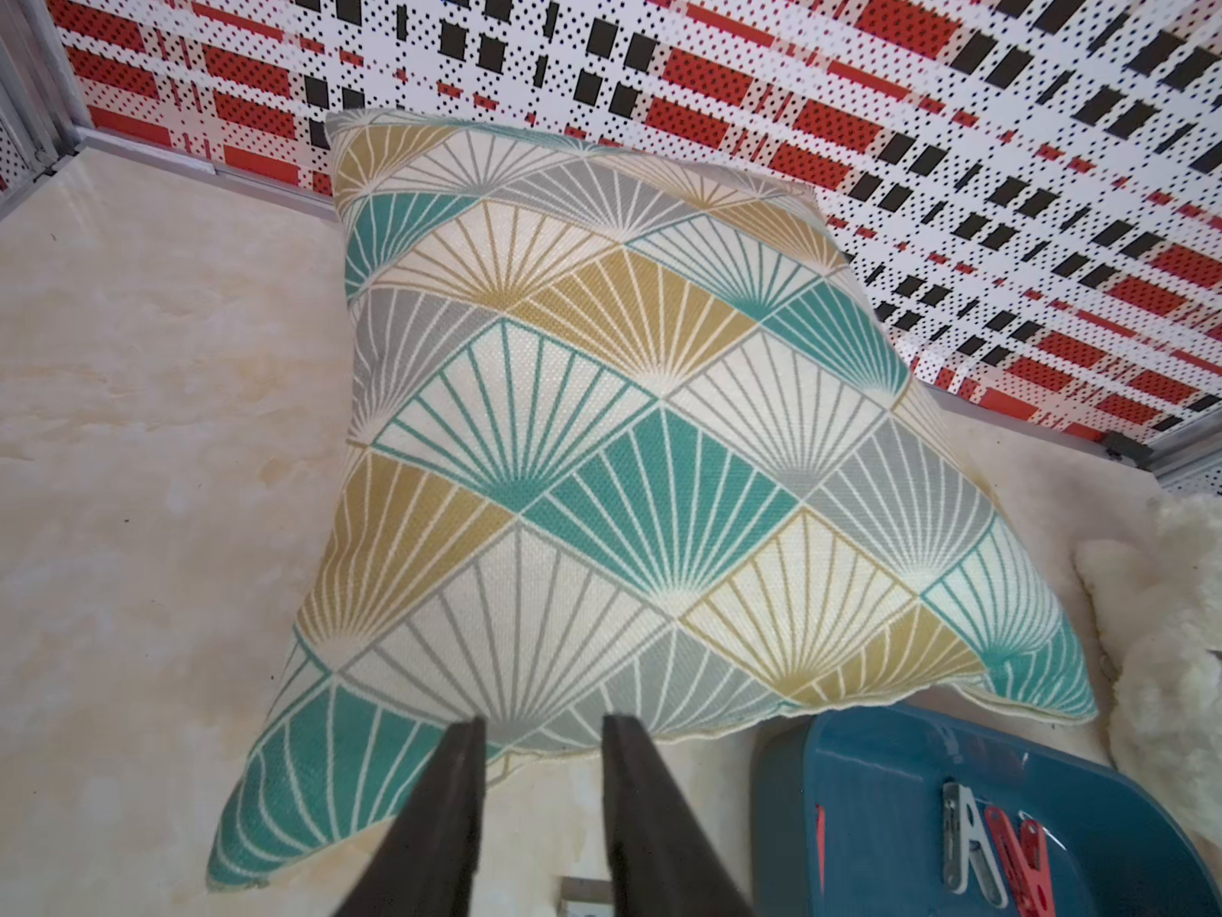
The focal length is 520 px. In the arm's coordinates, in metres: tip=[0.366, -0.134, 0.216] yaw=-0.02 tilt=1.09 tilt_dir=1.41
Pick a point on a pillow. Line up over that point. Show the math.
Pillow: at (667, 517)
Spot straight below the gripper: (431, 802)
Error right in the image: about 0.066 m
Error up in the image: about 0.082 m
Image right, in the arm's axes = (cos(yaw), sin(yaw)) = (cos(-0.02), sin(-0.02)) = (1.000, -0.020)
Image up, in the arm's axes = (-sin(yaw), cos(yaw)) = (0.020, 1.000)
Move = error right * image right + error up * image up = 0.066 * (1.000, -0.020) + 0.082 * (0.020, 1.000) = (0.068, 0.081) m
Target = tip + move = (0.366, -0.134) + (0.068, 0.081) = (0.434, -0.053) m
Distance to move = sqrt(0.068^2 + 0.081^2) = 0.106 m
Lined up to begin with (within 0.02 m)? 0.106 >= 0.02, so no
